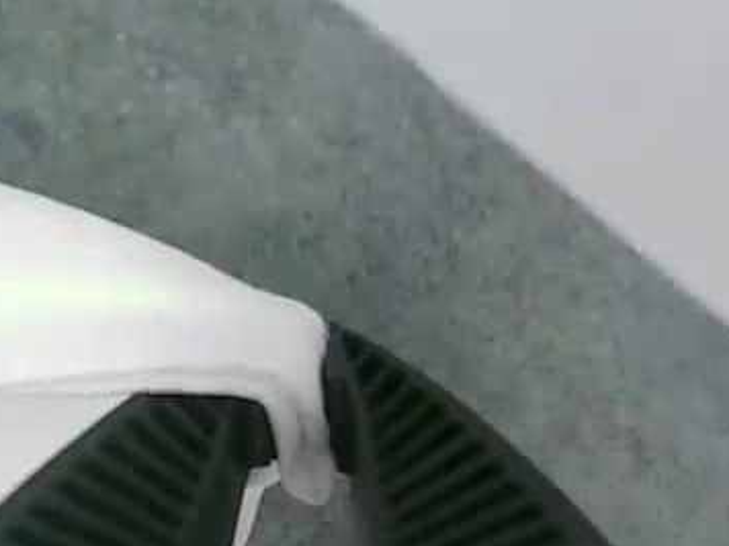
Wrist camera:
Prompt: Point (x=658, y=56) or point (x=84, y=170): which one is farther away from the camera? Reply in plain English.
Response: Looking at point (x=658, y=56) and point (x=84, y=170), the one further back is point (x=658, y=56).

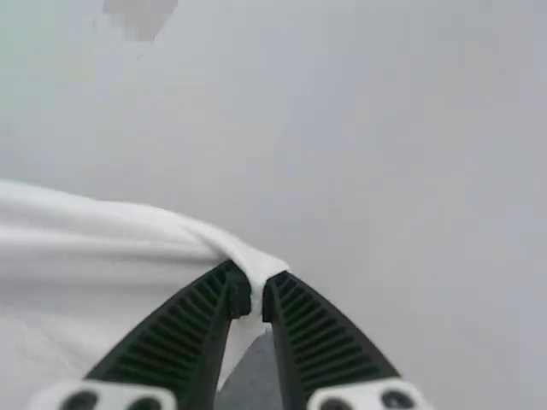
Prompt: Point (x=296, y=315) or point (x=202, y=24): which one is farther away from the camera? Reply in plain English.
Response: Looking at point (x=296, y=315) and point (x=202, y=24), the one further back is point (x=202, y=24).

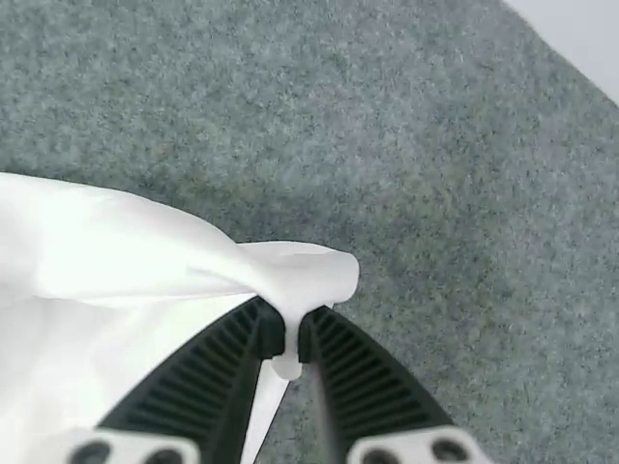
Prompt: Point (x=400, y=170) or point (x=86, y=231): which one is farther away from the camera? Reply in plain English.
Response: Looking at point (x=400, y=170) and point (x=86, y=231), the one further back is point (x=400, y=170).

